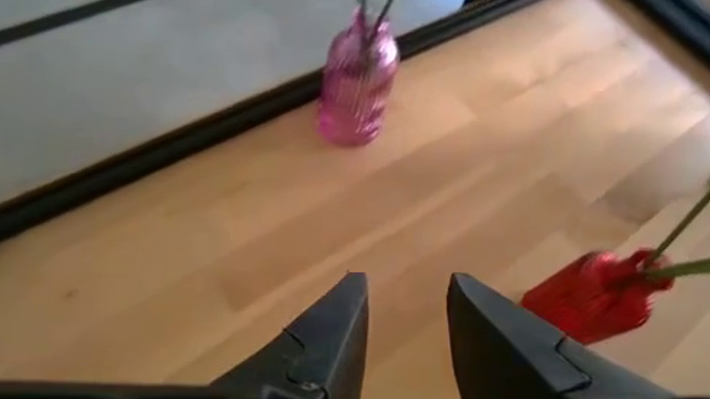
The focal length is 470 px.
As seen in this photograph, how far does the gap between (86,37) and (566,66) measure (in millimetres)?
1521

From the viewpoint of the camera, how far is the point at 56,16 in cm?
155.1

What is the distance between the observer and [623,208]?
0.479m

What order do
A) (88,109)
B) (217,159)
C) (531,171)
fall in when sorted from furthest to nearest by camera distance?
(88,109) → (531,171) → (217,159)

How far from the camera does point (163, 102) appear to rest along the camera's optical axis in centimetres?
146.0

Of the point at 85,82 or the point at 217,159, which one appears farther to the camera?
the point at 85,82

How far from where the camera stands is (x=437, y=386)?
1.182 feet

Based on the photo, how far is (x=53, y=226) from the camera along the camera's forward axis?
36.3cm

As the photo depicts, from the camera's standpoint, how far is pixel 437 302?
394mm

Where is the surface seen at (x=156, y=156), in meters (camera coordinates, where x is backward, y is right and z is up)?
(-0.400, -0.169, 0.036)

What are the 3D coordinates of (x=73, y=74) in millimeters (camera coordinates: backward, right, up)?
(-1448, -867, 382)

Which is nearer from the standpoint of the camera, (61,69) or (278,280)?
(278,280)

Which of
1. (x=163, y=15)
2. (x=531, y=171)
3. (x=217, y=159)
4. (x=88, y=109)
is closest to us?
(x=217, y=159)

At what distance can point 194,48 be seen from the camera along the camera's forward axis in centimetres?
158.9

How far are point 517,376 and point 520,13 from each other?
625 millimetres

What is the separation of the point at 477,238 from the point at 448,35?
256mm

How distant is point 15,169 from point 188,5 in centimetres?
80.9

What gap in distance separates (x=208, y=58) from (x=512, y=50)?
4.110 feet

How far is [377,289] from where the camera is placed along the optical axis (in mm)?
390

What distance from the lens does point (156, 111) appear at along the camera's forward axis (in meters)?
1.441

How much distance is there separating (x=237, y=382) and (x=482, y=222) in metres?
0.403

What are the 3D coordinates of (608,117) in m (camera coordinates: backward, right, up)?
(-0.541, 0.291, 0.094)

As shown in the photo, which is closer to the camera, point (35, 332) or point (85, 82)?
point (35, 332)
